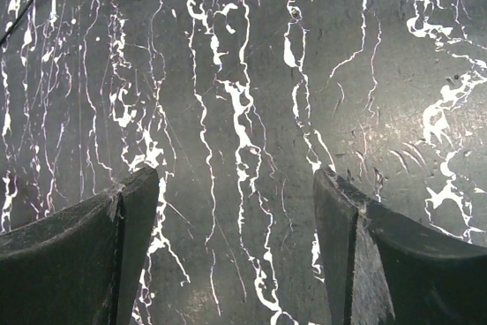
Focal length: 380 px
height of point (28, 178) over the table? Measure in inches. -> 0.0 in
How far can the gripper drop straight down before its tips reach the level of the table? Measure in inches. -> 6.4 in
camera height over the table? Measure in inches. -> 11.6 in
